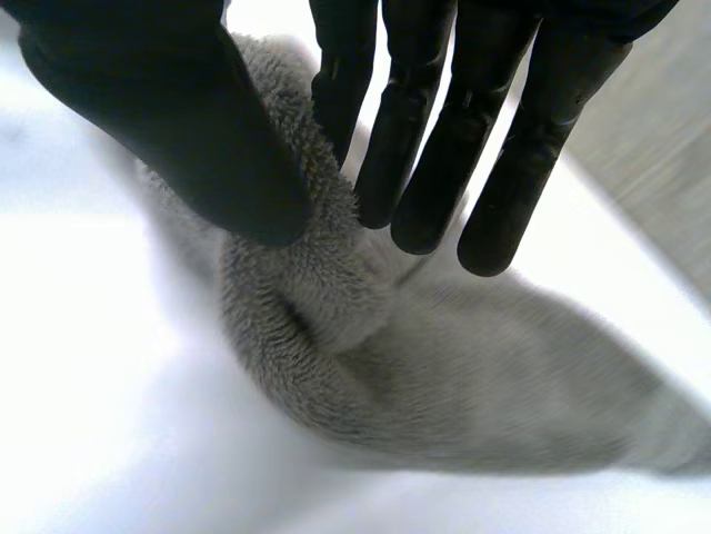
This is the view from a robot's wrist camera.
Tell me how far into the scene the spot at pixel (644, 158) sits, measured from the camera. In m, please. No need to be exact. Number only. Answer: 0.58
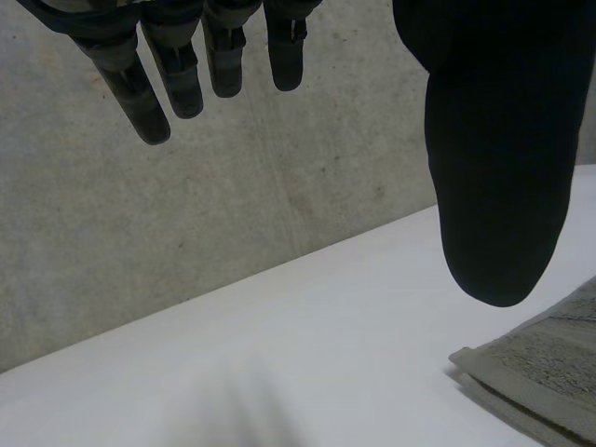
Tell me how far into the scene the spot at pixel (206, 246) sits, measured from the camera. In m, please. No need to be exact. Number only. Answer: 0.67
